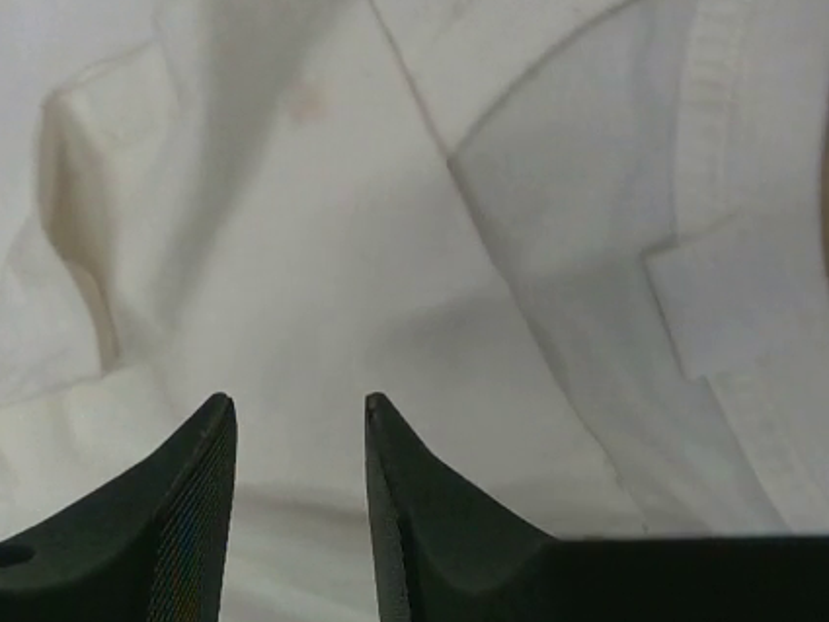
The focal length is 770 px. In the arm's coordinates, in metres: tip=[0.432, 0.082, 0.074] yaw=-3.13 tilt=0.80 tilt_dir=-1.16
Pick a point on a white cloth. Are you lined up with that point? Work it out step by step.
White cloth: pixel (601, 36)
Going straight down, the gripper lands at: (386, 354)
Offset right in the picture ≈ 0.051 m
Offset up in the picture ≈ 0.076 m
Picture right, in the arm's axes = (cos(yaw), sin(yaw)) = (cos(-3.13), sin(-3.13)) = (-1.000, -0.012)
Picture up, in the arm's axes = (-sin(yaw), cos(yaw)) = (0.012, -1.000)
Move = offset right × picture right + offset up × picture up = 0.051 × (-1.000, -0.012) + 0.076 × (0.012, -1.000) = (-0.050, -0.077) m
New position = tip + move = (0.432, 0.082) + (-0.050, -0.077) = (0.382, 0.005) m
Length of the move = √((-0.050)² + (-0.077)²) = 0.092 m
Lined up (within 0.02 m)? 0.092 ≥ 0.02, so no
